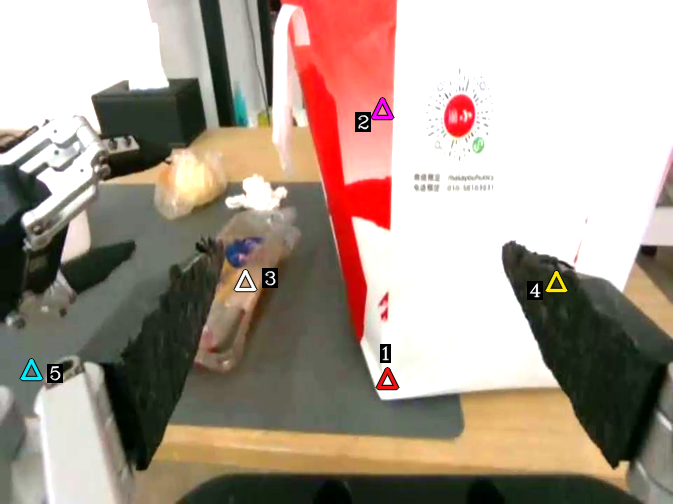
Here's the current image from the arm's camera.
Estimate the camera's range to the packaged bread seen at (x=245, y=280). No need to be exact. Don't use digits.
thirty-eight centimetres
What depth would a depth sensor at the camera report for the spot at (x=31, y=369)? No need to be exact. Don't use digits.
thirty-six centimetres
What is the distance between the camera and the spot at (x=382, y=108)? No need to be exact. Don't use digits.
twenty-four centimetres
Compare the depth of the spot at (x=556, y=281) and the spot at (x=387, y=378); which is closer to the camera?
the spot at (x=556, y=281)
